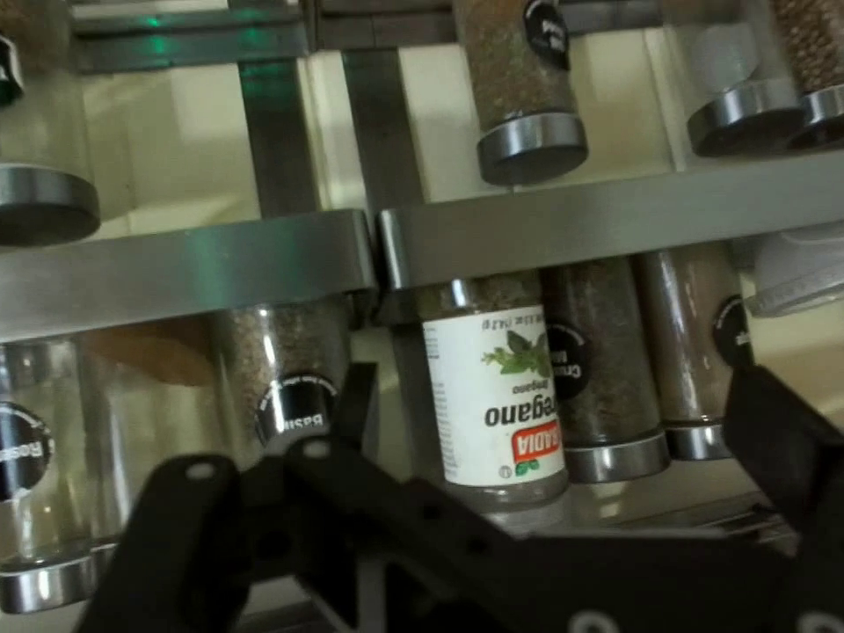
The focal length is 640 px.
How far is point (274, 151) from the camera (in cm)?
27.8
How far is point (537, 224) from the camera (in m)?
0.200
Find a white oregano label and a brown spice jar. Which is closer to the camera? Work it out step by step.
White oregano label: at (488, 348), depth: about 20.7 cm
Brown spice jar: at (824, 32), depth: about 27.7 cm
Comparison: 20.7 < 27.7
Closer: white oregano label
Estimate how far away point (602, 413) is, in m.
0.238
